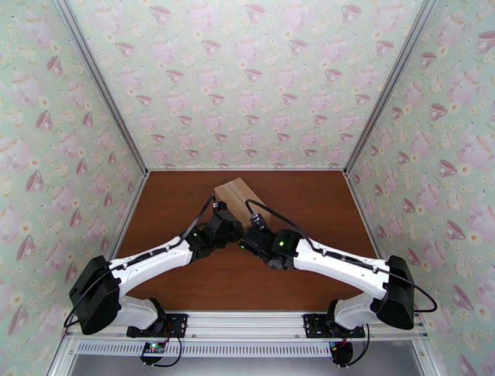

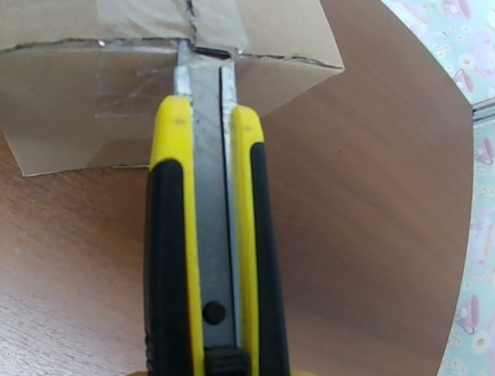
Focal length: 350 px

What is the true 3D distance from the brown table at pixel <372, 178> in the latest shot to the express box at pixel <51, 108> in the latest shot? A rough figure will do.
~32 centimetres
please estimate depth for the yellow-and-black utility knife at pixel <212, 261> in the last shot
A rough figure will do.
~8 centimetres
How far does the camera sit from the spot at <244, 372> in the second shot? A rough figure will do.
~7 centimetres
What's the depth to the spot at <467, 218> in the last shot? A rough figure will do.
~47 centimetres
